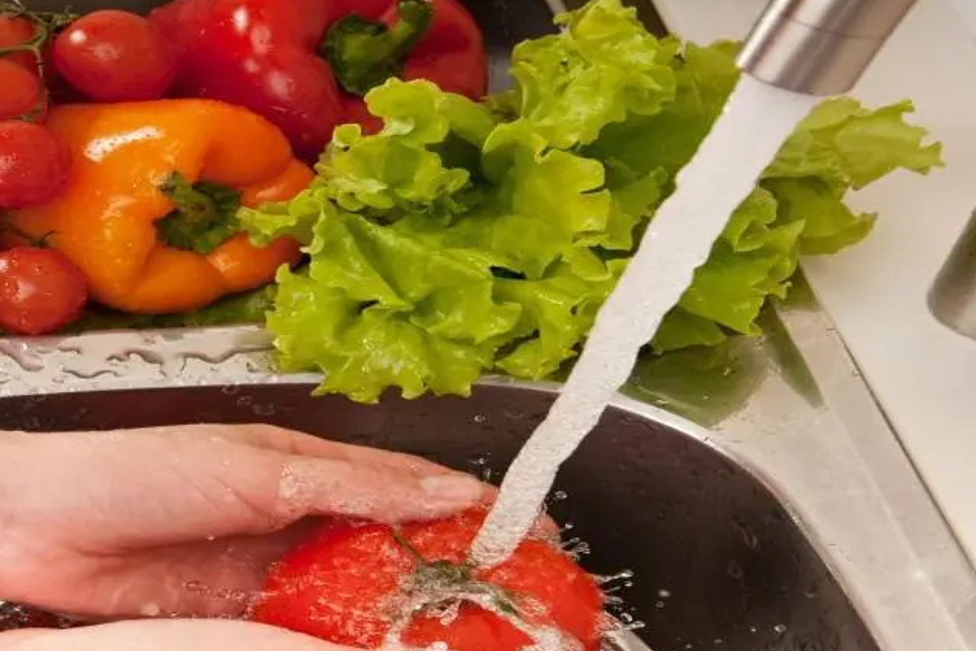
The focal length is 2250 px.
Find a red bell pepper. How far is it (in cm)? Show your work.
Position in the image: (319, 41)
Edge pixels: (171, 41), (479, 37)
Size in the image = √((479 − 171)² + (41 − 37)²) = 308 px
Real size ≈ 9.6 cm
Depth = focal length × real size ÷ size in the image = 2250 × 9.6 ÷ 308 = 70.1 cm
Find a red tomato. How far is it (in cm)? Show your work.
Position in the image: (383, 568)
Edge pixels: (271, 571), (601, 631)
Size in the image = √((601 − 271)² + (631 − 571)²) = 335 px
Real size ≈ 8.4 cm
Depth = focal length × real size ÷ size in the image = 2250 × 8.4 ÷ 335 = 56.4 cm
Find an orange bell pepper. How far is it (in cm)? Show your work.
Position in the image: (164, 203)
Edge pixels: (5, 217), (310, 180)
Size in the image = √((310 − 5)² + (217 − 180)²) = 307 px
Real size ≈ 8.9 cm
Depth = focal length × real size ÷ size in the image = 2250 × 8.9 ÷ 307 = 65.2 cm
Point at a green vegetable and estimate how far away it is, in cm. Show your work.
Position in the image: (550, 213)
Edge pixels: (282, 285), (907, 112)
Size in the image = √((907 − 282)² + (285 − 112)²) = 649 px
Real size ≈ 17.4 cm
Depth = focal length × real size ÷ size in the image = 2250 × 17.4 ÷ 649 = 60.3 cm
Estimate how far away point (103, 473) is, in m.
0.580
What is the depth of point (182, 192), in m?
0.644
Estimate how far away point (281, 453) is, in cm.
59.1
